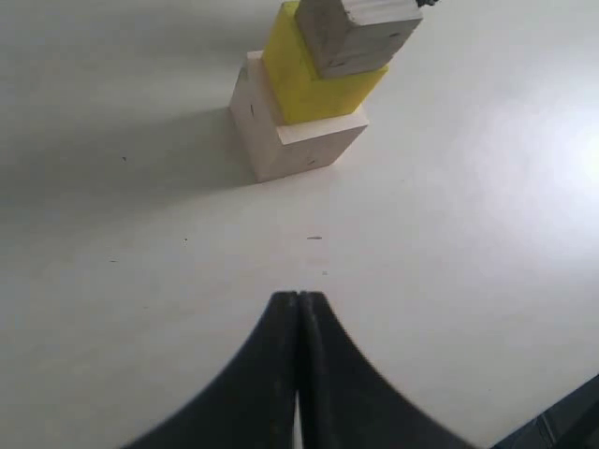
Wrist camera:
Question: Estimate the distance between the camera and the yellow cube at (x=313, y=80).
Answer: 11.6 inches

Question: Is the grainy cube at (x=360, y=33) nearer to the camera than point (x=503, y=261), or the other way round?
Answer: the grainy cube at (x=360, y=33)

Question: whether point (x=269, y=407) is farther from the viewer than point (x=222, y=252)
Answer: no

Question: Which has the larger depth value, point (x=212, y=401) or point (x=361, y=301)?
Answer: point (x=361, y=301)

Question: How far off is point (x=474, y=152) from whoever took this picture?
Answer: 19.6 inches

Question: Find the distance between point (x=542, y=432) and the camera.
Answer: 16.1 inches

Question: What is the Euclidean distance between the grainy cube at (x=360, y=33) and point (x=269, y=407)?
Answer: 9.1 inches

